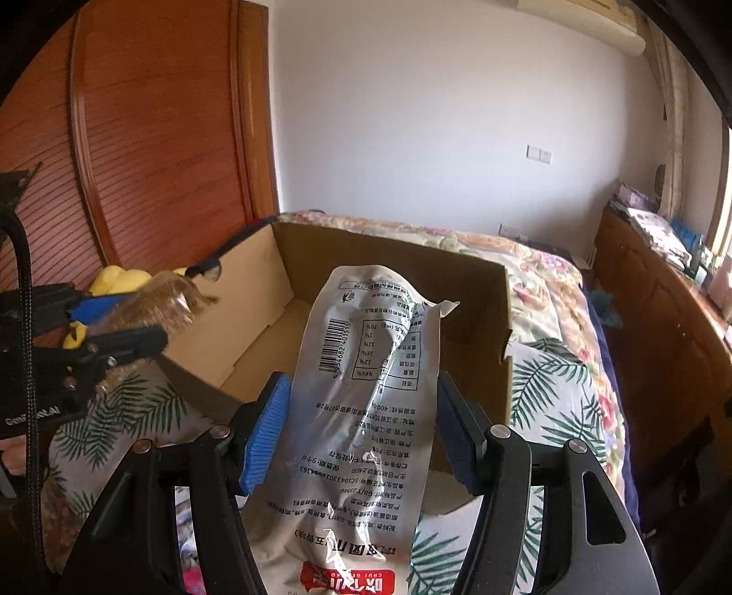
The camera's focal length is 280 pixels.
Question: Compute the depth of the surface at (136,380) in camera coordinates. (in cm)
Answer: 29.2 cm

Question: Tell me the distance from the camera to the surface at (466,235). (in cm)
Answer: 118.0 cm

Question: Measure the surface at (466,235) to the surface at (136,380), straight line. (in cm)
Answer: 126.5 cm

Question: depth of the surface at (444,199)
(in cm)
Answer: 182.3 cm

Question: In this image, which is closer: the surface at (488,315) or the surface at (429,398)?
Answer: The surface at (429,398)

Question: Between the surface at (308,454) and the surface at (453,206), how much farther out is the latter in cm?
Answer: 173.8 cm

Question: In three-dimensional space, how far apart are the surface at (308,454) and the surface at (429,398) in cm?
Answer: 5.2 cm

